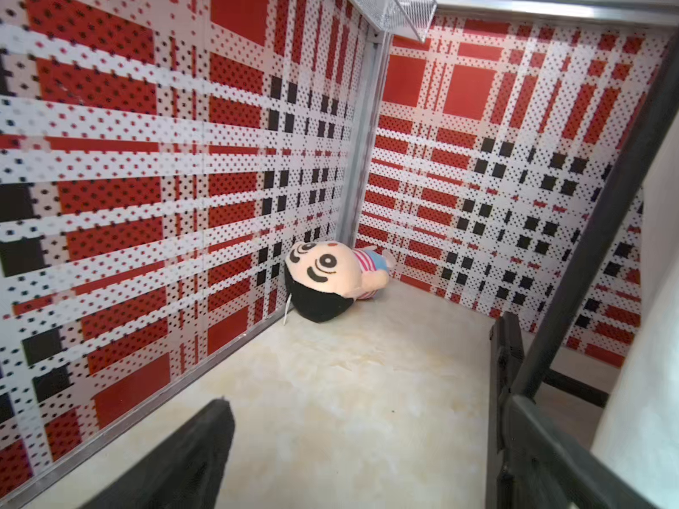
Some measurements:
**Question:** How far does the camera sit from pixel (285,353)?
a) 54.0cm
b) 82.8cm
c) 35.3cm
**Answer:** c

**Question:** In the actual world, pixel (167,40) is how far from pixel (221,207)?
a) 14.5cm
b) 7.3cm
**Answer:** a

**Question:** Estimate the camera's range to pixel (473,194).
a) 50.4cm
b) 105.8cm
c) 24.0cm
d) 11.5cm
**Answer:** a

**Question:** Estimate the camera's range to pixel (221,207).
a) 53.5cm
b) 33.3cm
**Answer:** b

